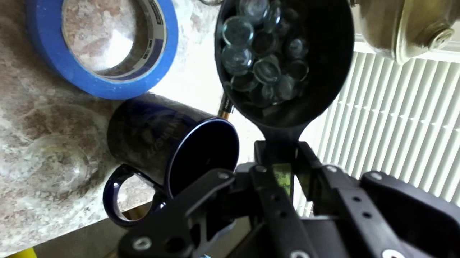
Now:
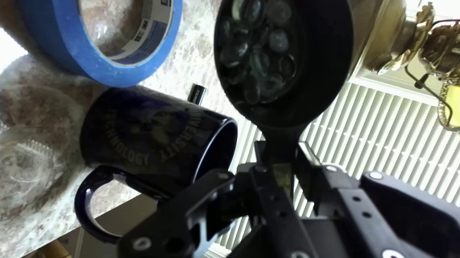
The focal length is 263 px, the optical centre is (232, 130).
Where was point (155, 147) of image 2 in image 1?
[144, 147]
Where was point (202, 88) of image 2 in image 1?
hidden
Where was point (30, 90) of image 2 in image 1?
[58, 108]
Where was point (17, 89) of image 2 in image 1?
[47, 108]
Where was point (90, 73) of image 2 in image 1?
[90, 91]
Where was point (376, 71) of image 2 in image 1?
[427, 46]
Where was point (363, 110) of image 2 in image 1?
out of view
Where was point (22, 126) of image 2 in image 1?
[57, 134]
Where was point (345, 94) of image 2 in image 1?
[441, 77]
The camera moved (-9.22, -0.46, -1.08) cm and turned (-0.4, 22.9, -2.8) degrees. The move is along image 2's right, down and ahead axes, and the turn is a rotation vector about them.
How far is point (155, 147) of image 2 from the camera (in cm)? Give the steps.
In image 1: (144, 147)
Lens distortion: small
With the camera's turn undone = (144, 147) rotated by (0.4, -22.9, 2.8) degrees = (-1, 141)
Disparity in x = -1 - 155 = -156 px
Pixels from centre = -1 - 232 = -233 px
Depth = (focal length * move right - pixels from centre * move ahead) / disparity = (263 * (-9.22) - (-233) * (-1.08)) / (-156) = (-2424.86 - 251.64) / (-156) = -2676.5 / (-156) = 17.2 cm
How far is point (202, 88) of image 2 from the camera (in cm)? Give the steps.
In image 1: hidden, so can't triangulate
Estimated depth ~ 33.0 cm
